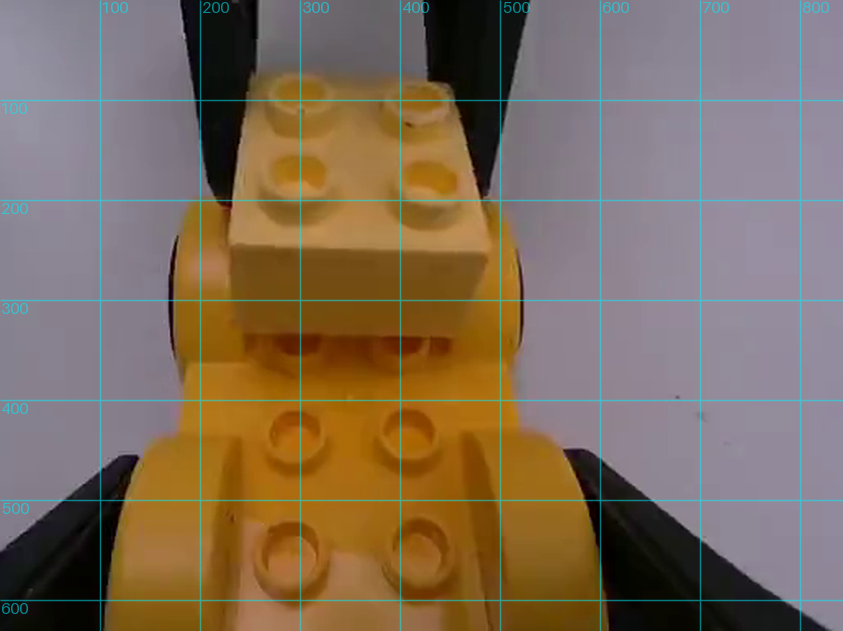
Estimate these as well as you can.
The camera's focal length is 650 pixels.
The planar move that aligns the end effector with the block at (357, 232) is 0.000 m left and 0.040 m up.
